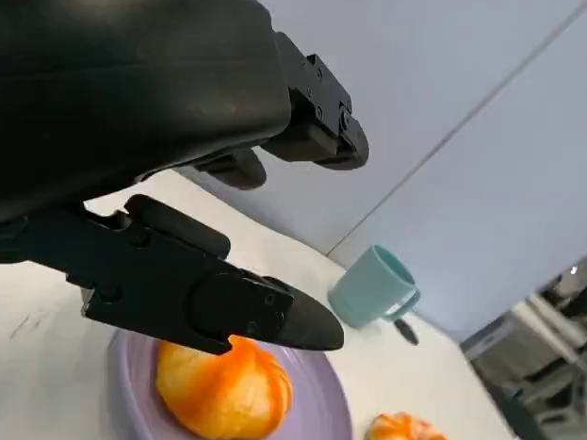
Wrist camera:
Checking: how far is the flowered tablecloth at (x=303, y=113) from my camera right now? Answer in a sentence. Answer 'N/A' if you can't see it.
N/A
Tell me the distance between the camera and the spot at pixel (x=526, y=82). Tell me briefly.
Depth: 49.0 centimetres.
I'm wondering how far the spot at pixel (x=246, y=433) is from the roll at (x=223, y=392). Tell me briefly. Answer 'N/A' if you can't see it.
Best guess: 3.5 centimetres.
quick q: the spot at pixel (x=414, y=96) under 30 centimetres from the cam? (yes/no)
no
